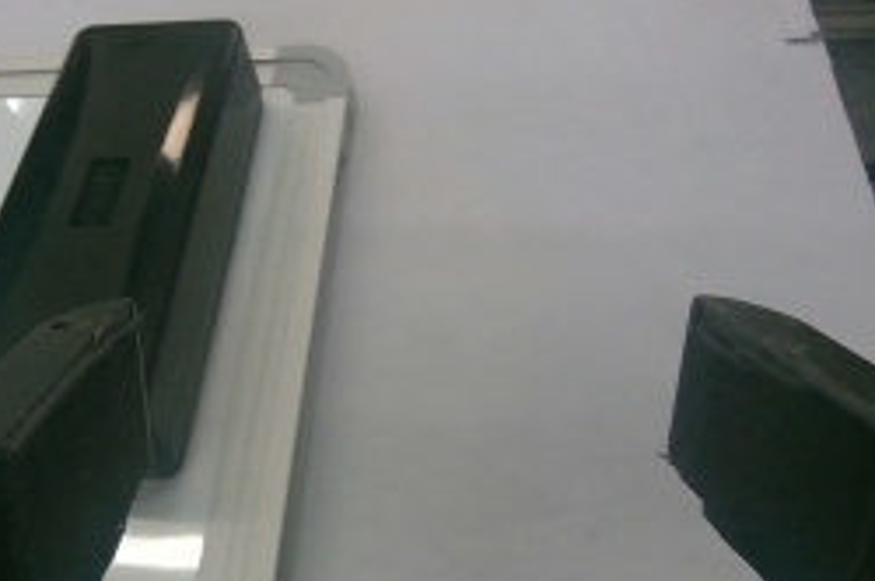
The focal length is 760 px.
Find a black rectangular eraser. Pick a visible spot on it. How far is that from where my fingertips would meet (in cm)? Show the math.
Where the fingertips would meet: at (416, 397), depth: about 11.2 cm
Black rectangular eraser: at (117, 222), depth: about 17.9 cm
Forward = object depth - fingertip depth = 17.9 - 11.2 = 6.7 cm
Right of the fingertips: about -6.5 cm
Down from the fingertips: about -3.7 cm
Distance = sqrt(forward^2 + right^2 + down^2) = sqrt(6.7^2 + (-6.5)^2 + (-3.7)^2) = 10.0 cm
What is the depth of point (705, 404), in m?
0.093
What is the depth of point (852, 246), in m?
0.196
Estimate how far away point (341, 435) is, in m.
0.184
